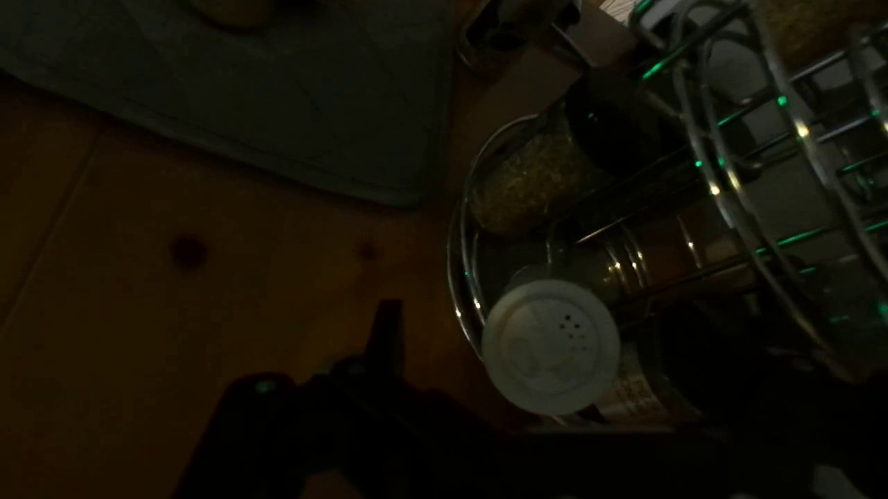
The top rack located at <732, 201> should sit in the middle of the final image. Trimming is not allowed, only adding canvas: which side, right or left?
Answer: right
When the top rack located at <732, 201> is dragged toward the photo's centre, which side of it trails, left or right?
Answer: right
